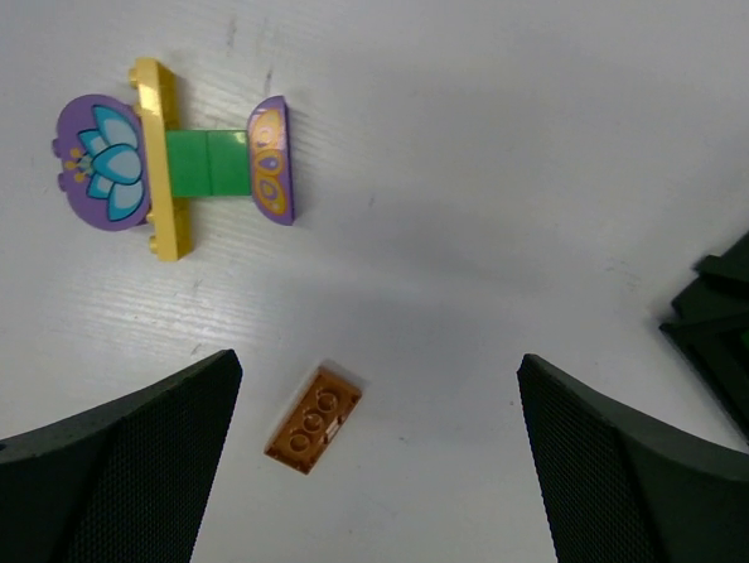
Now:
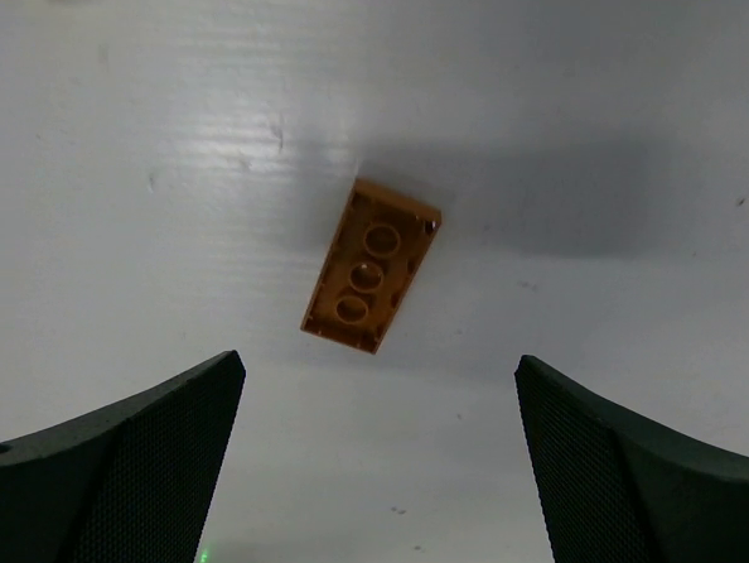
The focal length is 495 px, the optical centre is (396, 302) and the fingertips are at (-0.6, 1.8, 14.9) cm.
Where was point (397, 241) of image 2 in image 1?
[335, 404]
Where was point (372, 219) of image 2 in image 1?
[323, 390]
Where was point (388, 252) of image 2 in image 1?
[328, 410]
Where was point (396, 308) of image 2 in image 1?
[326, 445]
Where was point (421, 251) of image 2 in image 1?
[347, 412]
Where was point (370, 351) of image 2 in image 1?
[304, 473]
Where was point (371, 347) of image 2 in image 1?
[305, 470]
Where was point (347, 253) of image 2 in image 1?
[305, 407]
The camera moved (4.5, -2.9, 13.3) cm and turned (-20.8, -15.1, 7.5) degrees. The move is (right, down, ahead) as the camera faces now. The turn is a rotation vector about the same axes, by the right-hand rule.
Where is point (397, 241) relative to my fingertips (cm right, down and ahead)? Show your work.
Same point in image 1: (335, 404)
Lens distortion: small
Without the rotation = (335, 404) rotated by (20.8, 15.1, -7.5) degrees = (469, 220)
Disparity in x = 469 − 397 = 72 px
Pixels from centre = 469 − 396 = 73 px
Depth = (focal length × move right − pixels from centre × move ahead) ÷ disparity = (495 × 4.5 − 73 × 13.3) ÷ 72 = (2227.5 − 970.9) ÷ 72 = 1256.6 ÷ 72 = 17.5 cm
Right of the camera = (x − centre x) × depth ÷ focal length = (397 − 396) × 17.5 ÷ 495 = 0.0 cm
Down from the camera = (y − centre y) × depth ÷ focal length = (241 − 302) × 17.5 ÷ 495 = -2.2 cm
Offset = (right, down, depth) − fingertips = (0.0, -2.2, 17.5) − (-0.6, 1.8, 14.9) = (0.6, -4.0, 2.6) cm
If I closed now, would that point be between the fingertips? no
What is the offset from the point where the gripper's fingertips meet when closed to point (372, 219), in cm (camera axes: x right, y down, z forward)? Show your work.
Same point in image 1: (323, 390)
Lens distortion: small
Without the rotation = (323, 390) rotated by (20.8, 15.1, -7.5) degrees = (455, 208)
Disparity in x = 455 − 372 = 83 px
Pixels from centre = 455 − 396 = 59 px
Depth = (focal length × move right − pixels from centre × move ahead) ÷ disparity = (495 × 4.5 − 59 × 13.3) ÷ 83 = (2227.5 − 784.7) ÷ 83 = 1442.8 ÷ 83 = 17.4 cm
Right of the camera = (x − centre x) × depth ÷ focal length = (372 − 396) × 17.4 ÷ 495 = -0.8 cm
Down from the camera = (y − centre y) × depth ÷ focal length = (219 − 302) × 17.4 ÷ 495 = -2.9 cm
Offset = (right, down, depth) − fingertips = (-0.8, -2.9, 17.4) − (-0.6, 1.8, 14.9) = (-0.2, -4.7, 2.5) cm
If I closed now, would that point be between the fingertips? no
